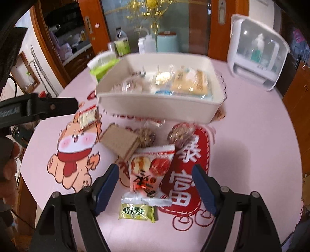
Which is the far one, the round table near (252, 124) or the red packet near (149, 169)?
the round table

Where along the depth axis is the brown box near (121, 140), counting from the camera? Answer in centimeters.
Around 23 cm.

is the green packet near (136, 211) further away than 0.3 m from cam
No.

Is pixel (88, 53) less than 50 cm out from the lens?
No.

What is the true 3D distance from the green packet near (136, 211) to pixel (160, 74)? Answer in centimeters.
About 44 cm apart.

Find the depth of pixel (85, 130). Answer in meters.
About 0.31 m.

